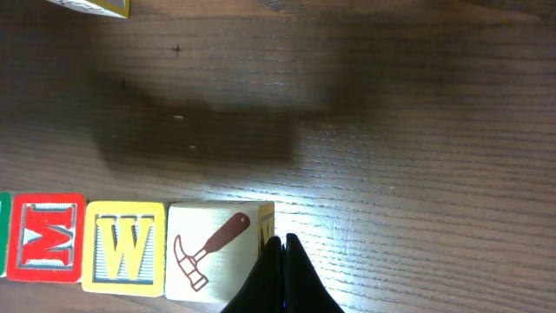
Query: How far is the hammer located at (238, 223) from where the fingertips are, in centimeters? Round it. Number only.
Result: 2
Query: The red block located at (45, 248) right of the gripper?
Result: No.
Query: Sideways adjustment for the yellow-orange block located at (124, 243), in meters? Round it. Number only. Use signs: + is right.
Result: -0.05
